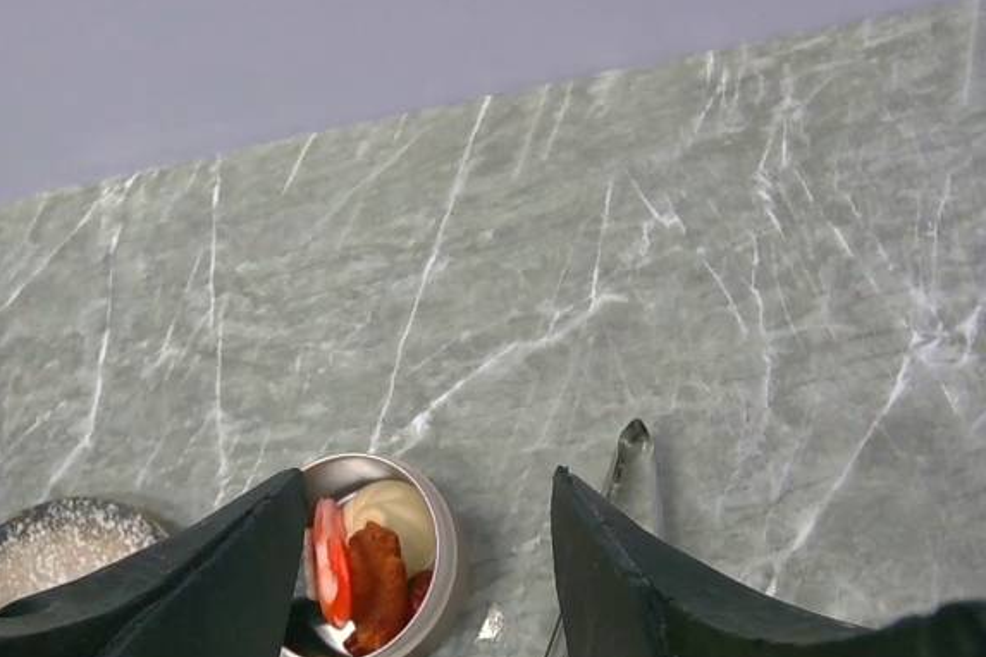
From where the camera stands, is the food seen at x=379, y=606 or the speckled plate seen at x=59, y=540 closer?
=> the food
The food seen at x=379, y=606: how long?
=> 6.3 centimeters
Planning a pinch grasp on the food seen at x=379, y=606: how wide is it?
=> 2.9 centimeters
